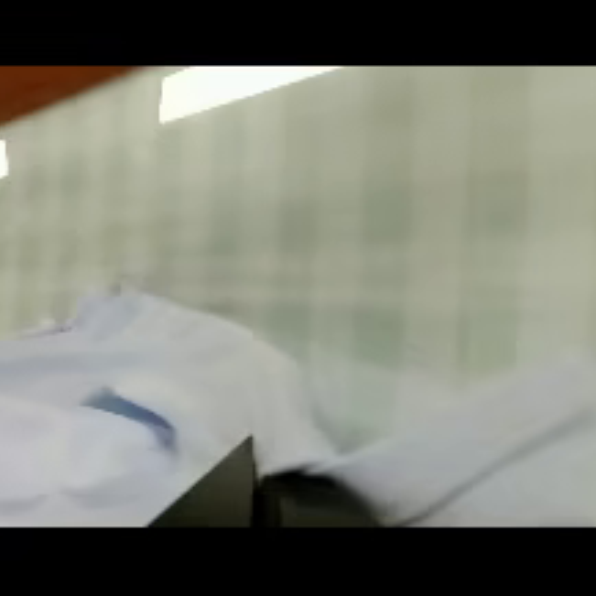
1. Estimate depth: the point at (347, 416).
Its depth is about 44.5 centimeters.
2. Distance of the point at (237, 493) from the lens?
Looks like 14.7 centimeters.
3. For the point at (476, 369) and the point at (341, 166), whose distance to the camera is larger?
It's the point at (341, 166).
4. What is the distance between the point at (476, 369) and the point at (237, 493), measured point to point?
Roughly 28.6 centimeters in a straight line.
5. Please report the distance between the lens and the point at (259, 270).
About 51.3 centimeters.
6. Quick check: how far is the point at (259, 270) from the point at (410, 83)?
roughly 17.7 centimeters
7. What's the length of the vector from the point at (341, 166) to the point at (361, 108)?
4.2 centimeters
